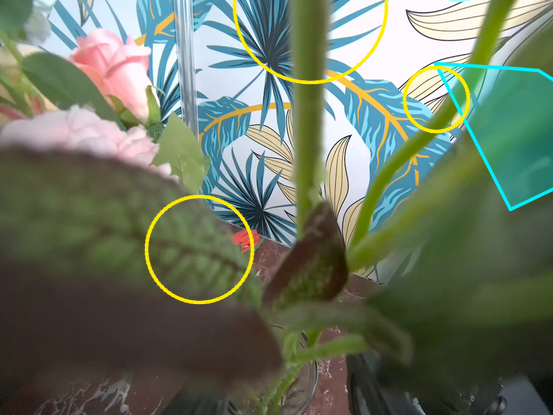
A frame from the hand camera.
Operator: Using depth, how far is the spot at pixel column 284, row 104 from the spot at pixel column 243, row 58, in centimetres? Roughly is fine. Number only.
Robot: 16
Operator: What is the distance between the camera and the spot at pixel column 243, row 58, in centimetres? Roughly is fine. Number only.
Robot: 61
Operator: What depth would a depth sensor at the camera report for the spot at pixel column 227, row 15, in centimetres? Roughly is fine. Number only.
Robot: 59
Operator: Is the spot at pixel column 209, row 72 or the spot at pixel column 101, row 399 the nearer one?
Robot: spot at pixel column 101, row 399
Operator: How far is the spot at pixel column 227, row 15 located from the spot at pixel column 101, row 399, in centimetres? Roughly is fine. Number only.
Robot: 77
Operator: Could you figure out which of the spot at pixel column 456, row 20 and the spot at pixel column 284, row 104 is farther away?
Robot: spot at pixel column 284, row 104
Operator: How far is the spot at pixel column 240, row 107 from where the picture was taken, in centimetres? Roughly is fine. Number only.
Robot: 67
